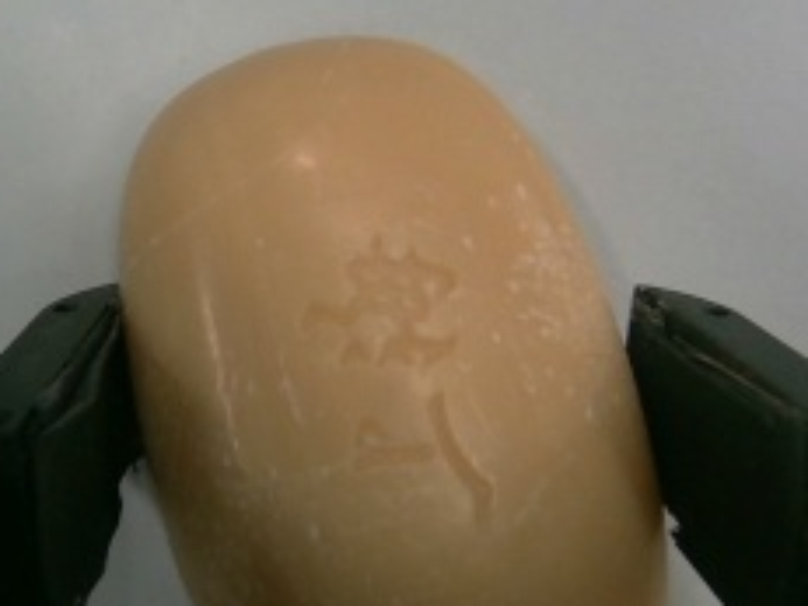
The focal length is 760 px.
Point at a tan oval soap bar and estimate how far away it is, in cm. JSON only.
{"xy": [386, 401], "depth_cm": 7.4}
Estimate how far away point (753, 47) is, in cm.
12.0
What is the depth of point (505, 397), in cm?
7.6
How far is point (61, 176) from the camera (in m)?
0.11
